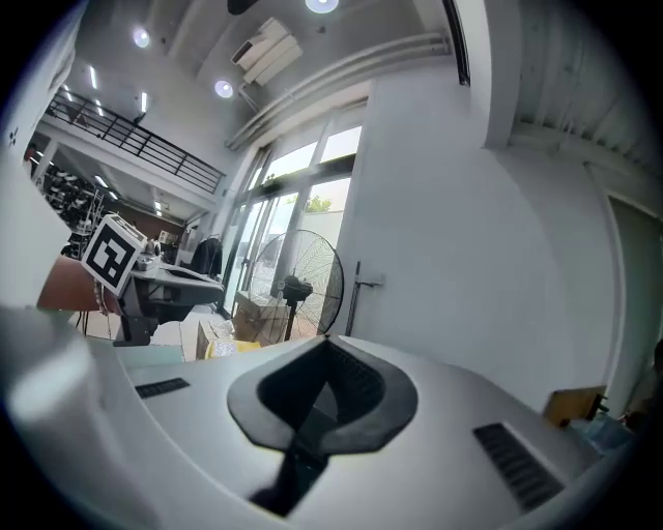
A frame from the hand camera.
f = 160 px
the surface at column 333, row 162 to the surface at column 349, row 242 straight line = 150.9cm
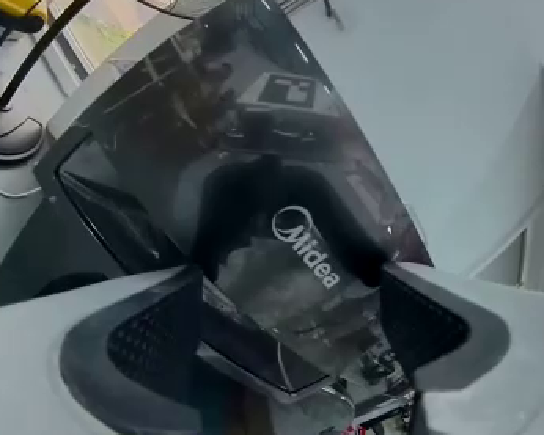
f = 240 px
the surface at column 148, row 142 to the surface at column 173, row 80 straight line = 2.1cm
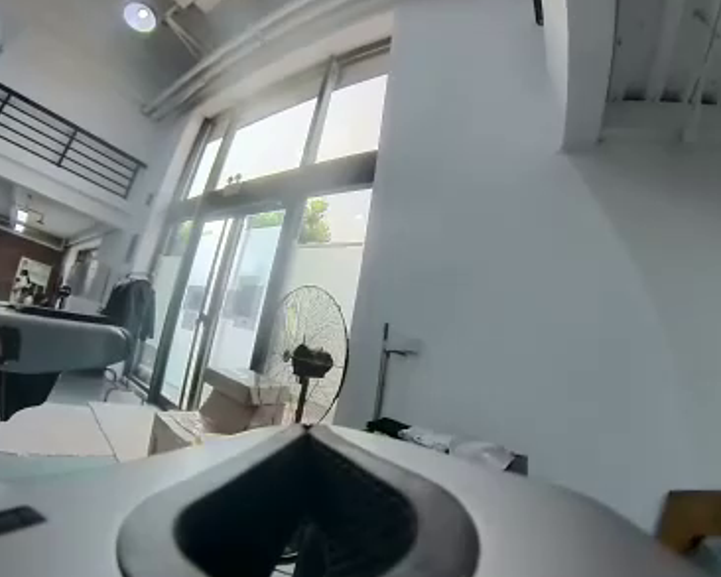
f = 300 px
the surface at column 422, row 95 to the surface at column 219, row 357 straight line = 297.5cm
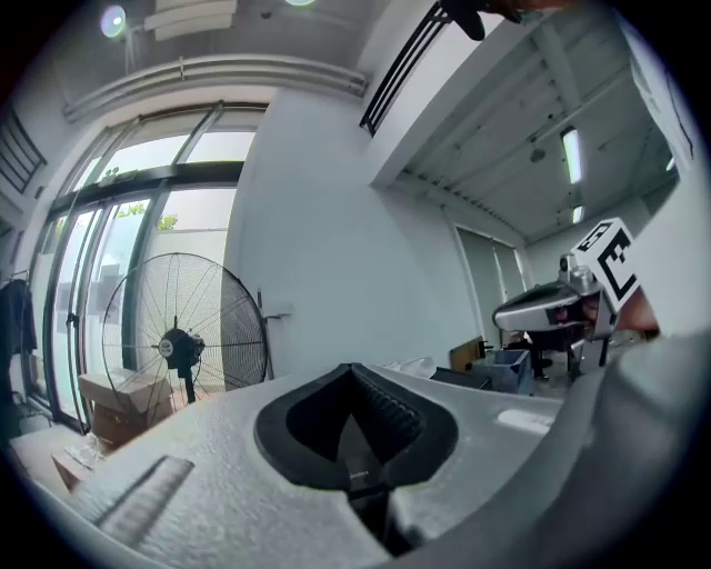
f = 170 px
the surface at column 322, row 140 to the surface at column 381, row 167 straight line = 79.3cm
